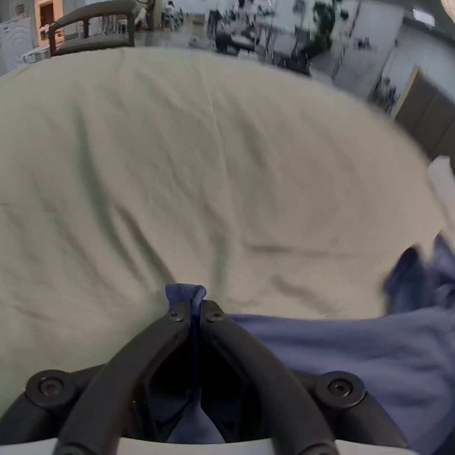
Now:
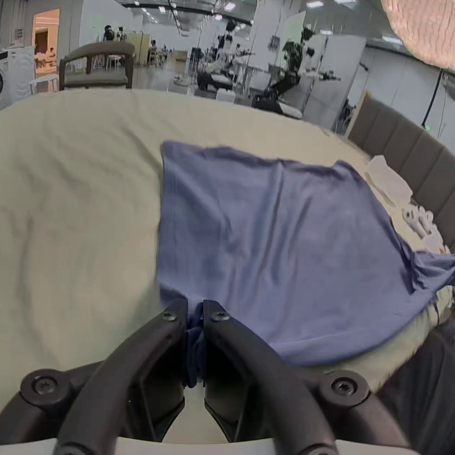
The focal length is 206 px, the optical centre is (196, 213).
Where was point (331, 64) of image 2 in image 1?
[366, 31]
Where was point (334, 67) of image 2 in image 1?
[369, 34]
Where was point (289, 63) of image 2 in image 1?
[320, 25]
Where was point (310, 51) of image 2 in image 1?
[344, 14]
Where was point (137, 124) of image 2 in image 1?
[105, 96]
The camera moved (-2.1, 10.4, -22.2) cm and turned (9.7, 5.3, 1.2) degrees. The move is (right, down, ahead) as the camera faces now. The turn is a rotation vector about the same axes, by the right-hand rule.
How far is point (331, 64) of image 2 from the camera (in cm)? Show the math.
Match in image 1: (366, 31)
Lens distortion: too large to triangulate
Estimated depth ≈ 219.1 cm
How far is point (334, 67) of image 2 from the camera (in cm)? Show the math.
Match in image 1: (369, 34)
Lens distortion: too large to triangulate
Estimated depth ≈ 214.8 cm
